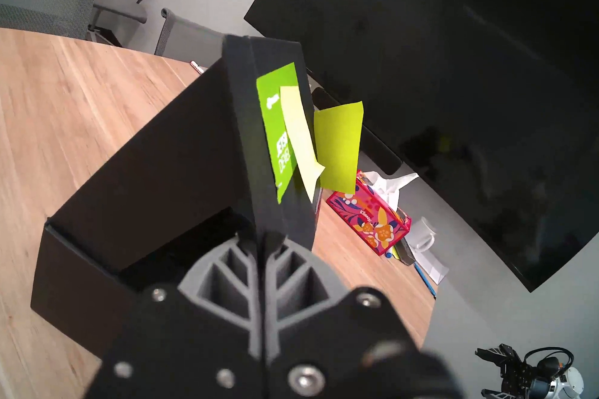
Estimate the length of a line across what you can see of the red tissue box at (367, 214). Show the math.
Physical size: about 12.2 cm
Edges: (353, 229), (383, 200)
Size in the image = sqrt((383 - 353)^2 + (229 - 200)^2) = 42 px
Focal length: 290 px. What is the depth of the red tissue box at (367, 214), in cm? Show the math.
Distance from the camera = focal length * physical size / size in the image = 290 * 12.2 / 42 = 84.2 cm
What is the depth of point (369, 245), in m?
0.847
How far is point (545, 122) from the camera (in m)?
0.774
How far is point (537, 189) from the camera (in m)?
0.795
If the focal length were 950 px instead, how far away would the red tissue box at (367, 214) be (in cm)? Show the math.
Distance from the camera = focal length * physical size / size in the image = 950 * 12.2 / 42 = 276.0 cm
